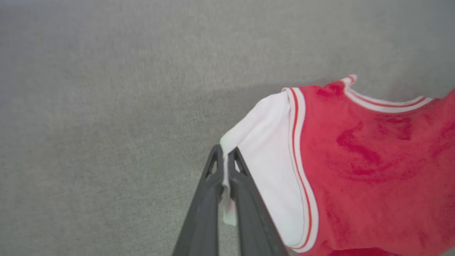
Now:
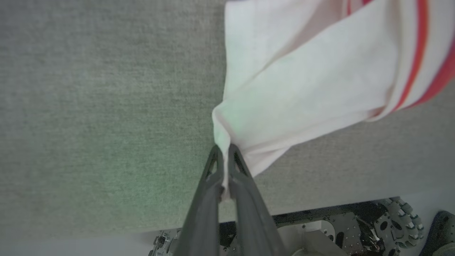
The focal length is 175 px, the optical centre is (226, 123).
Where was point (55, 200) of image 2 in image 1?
out of view
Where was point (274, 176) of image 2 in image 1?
out of view
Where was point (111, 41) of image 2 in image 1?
out of view
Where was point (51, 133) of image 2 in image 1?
out of view
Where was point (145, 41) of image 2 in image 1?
out of view
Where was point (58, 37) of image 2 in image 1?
out of view
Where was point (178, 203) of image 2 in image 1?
out of view
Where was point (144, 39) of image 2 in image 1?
out of view
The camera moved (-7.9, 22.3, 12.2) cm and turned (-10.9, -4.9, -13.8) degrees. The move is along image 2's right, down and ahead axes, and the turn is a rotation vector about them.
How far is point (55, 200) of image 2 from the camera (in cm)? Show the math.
Same point in image 1: out of view, so can't triangulate
Estimated depth ≈ 10.9 cm
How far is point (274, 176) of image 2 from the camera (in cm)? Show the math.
Same point in image 1: out of view, so can't triangulate
Estimated depth ≈ 13.1 cm
